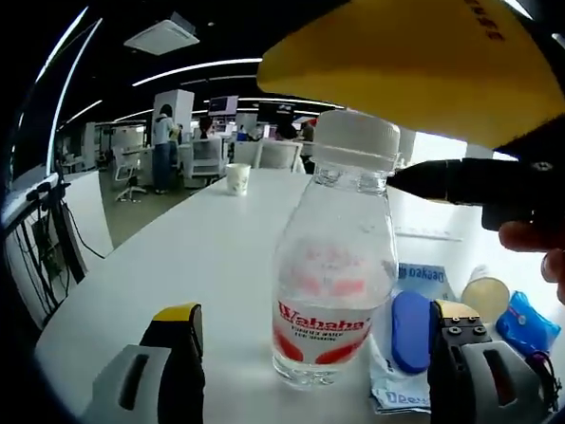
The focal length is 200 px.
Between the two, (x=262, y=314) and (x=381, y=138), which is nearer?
(x=381, y=138)

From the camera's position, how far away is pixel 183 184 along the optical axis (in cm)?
305.1

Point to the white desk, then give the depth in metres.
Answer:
(176,262), 0.255 metres

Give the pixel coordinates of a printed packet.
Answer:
(404, 389)

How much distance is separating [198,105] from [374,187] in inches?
205.19

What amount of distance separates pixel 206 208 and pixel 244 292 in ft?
0.97

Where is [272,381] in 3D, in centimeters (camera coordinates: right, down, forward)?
(-1.4, 13.3, 11.7)

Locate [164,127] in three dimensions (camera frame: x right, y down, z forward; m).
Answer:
(-1.835, -1.285, 2.500)

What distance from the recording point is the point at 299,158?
196.3cm

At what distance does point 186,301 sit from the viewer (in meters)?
0.19

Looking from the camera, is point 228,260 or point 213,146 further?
point 213,146

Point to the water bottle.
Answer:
(336, 262)

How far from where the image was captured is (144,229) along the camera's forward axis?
337 millimetres

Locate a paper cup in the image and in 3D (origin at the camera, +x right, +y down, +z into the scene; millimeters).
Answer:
(236, 179), at (-125, -88, 536)

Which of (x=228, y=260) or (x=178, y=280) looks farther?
(x=228, y=260)

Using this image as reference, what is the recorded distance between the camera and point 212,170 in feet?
8.32

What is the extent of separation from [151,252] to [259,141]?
1704 mm

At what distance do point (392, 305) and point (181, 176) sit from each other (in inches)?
134.35

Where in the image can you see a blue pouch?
[526, 324]

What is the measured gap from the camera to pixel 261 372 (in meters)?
0.12

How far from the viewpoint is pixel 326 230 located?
6.8cm

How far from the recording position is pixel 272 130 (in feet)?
9.84
